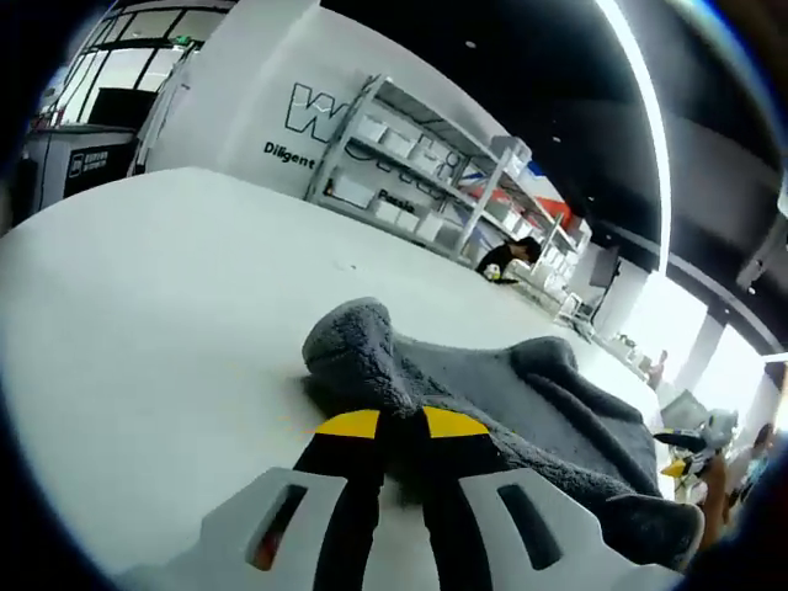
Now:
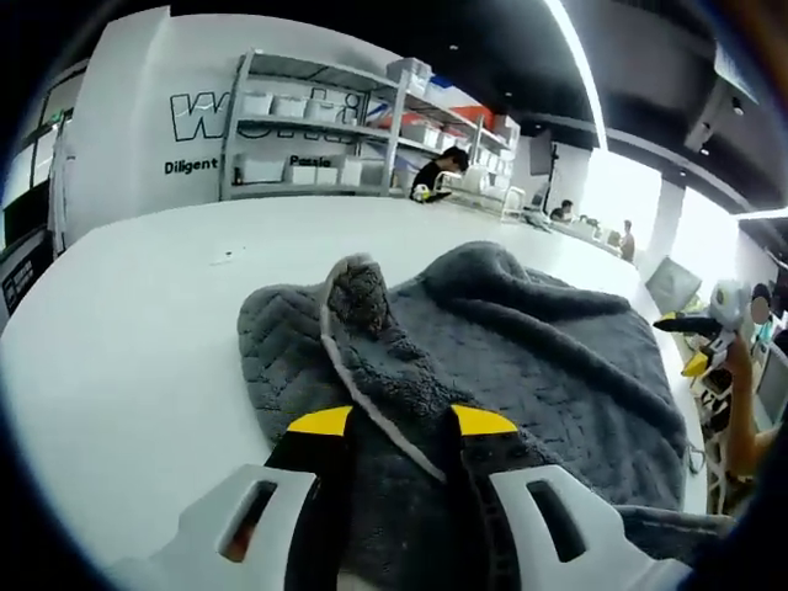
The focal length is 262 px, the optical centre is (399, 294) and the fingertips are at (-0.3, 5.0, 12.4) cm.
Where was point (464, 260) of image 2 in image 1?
[546, 347]
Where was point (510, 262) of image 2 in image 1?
[573, 359]
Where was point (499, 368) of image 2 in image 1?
[552, 426]
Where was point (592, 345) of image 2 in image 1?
[610, 436]
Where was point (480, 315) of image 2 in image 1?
[544, 389]
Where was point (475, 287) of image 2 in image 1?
[547, 369]
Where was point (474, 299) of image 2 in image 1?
[544, 377]
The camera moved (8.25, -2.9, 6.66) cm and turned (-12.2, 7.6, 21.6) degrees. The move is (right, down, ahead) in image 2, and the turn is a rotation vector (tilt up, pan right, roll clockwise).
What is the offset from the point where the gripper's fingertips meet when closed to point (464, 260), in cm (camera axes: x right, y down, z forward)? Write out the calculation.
In image 1: (546, 347)
Lens distortion: too large to triangulate
Depth ≈ 23.8 cm
Right of the camera ≈ 6.1 cm
Down from the camera ≈ -3.2 cm
From the fingertips = (right, down, depth) − fingertips = (6.1, -3.2, 23.8) − (-0.3, 5.0, 12.4) = (6.4, -8.2, 11.4) cm
Between the fingers? no
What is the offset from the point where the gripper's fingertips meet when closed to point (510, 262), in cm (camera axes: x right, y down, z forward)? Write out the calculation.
In image 1: (573, 359)
Lens distortion: too large to triangulate
Depth ≈ 24.9 cm
Right of the camera ≈ 11.3 cm
Down from the camera ≈ -3.2 cm
From the fingertips = (right, down, depth) − fingertips = (11.3, -3.2, 24.9) − (-0.3, 5.0, 12.4) = (11.6, -8.2, 12.5) cm
Between the fingers? no
